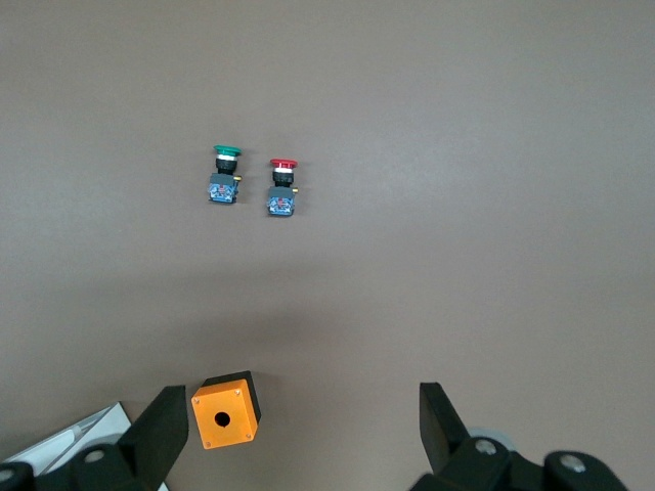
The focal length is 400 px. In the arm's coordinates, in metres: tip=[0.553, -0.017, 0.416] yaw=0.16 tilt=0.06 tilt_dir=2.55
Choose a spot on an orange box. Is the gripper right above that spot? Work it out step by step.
Orange box: at (225, 410)
Where the gripper would land: (332, 265)
Offset right in the picture ~ -0.148 m
Offset up in the picture ~ -0.196 m
Picture right, in the arm's axes = (cos(yaw), sin(yaw)) = (cos(0.16), sin(0.16)) = (0.987, 0.159)
Picture up, in the arm's axes = (-sin(yaw), cos(yaw)) = (-0.159, 0.987)
Move = offset right * picture right + offset up * picture up = -0.148 * (0.987, 0.159) + (-0.196) * (-0.159, 0.987) = (-0.115, -0.217) m
Goal = tip + move = (0.553, -0.017) + (-0.115, -0.217) = (0.438, -0.234) m
Distance to move = sqrt((-0.115)**2 + (-0.217)**2) = 0.246 m
Lined up (within 0.02 m)? 0.246 >= 0.02, so no
